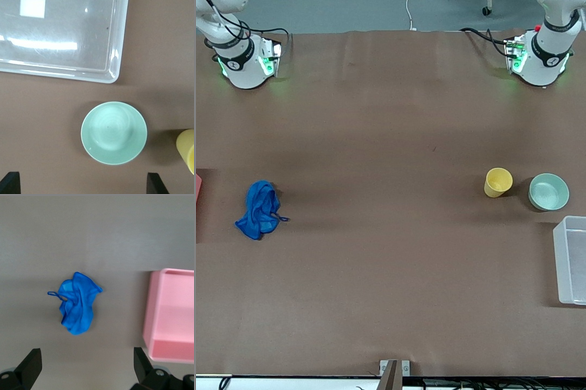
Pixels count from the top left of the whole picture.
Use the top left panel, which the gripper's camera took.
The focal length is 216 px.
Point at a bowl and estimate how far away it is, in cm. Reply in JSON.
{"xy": [114, 133], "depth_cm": 43.3}
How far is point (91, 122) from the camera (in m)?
0.427
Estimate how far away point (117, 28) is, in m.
0.379
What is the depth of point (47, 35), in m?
0.402
